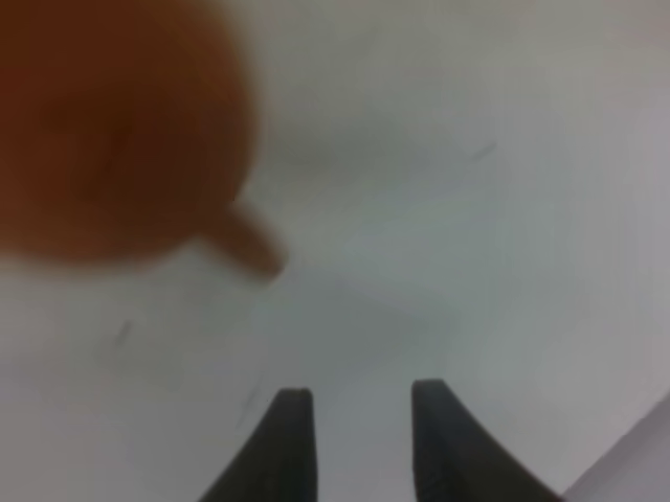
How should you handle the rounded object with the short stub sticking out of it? Approach slowly and grip it gently
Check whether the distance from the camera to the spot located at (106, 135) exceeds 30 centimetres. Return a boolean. false
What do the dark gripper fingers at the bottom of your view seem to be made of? Possibly dark plastic or rubber
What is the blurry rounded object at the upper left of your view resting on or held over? It is on or just above a pale, whitish surface.
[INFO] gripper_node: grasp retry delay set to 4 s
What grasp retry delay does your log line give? The grasp retry delay is set to 4 s.
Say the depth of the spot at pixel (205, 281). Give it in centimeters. 23.6 centimetres
